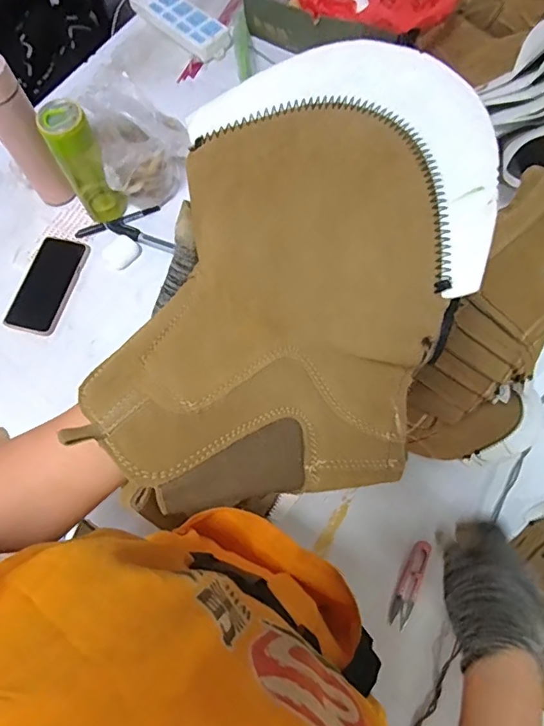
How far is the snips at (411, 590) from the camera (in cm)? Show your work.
Edge pixels: (422, 540), (391, 624)
Real span parallel to the image plane ~ 10.8 cm
Apparent span = sqrt((422 - 391)**2 + (624 - 540)**2) = 90 px
Focal length ~ 490 px
Distance from the camera = focal length * real span / apparent span = 490 * 10.8 / 90 = 58.8 cm
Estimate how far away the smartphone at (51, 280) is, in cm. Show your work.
Edge pixels: (67, 240), (25, 331)
Real span parallel to the image plane ~ 15.6 cm
Apparent span = sqrt((67 - 25)**2 + (331 - 240)**2) = 100 px
Distance from the camera = focal length * real span / apparent span = 490 * 15.6 / 100 = 76.4 cm
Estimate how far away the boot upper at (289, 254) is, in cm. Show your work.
Edge pixels: (369, 39), (167, 526)
Real span parallel to the image plane ~ 27.0 cm
Apparent span = sqrt((369 - 167)**2 + (526 - 39)**2) = 527 px
Distance from the camera = focal length * real span / apparent span = 490 * 27.0 / 527 = 25.1 cm
